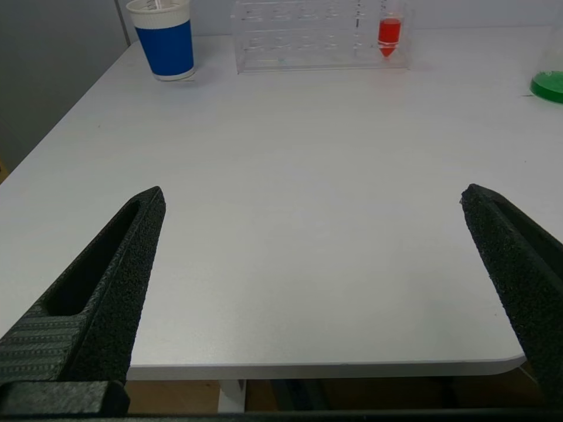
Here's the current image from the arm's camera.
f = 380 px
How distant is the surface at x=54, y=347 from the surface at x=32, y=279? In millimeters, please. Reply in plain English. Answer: From the surface at x=32, y=279 to the surface at x=54, y=347 it is 248mm.
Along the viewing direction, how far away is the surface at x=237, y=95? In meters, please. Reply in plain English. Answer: The surface at x=237, y=95 has a depth from the camera of 0.473m.
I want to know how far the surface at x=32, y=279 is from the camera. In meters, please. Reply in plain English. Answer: The distance from the camera to the surface at x=32, y=279 is 0.272m.
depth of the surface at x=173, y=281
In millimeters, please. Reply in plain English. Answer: In this image, the depth of the surface at x=173, y=281 is roughly 264mm.
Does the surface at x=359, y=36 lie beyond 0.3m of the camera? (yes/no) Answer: Yes
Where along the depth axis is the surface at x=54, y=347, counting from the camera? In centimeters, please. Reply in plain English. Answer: Along the camera's viewing axis, the surface at x=54, y=347 is 6.8cm out.
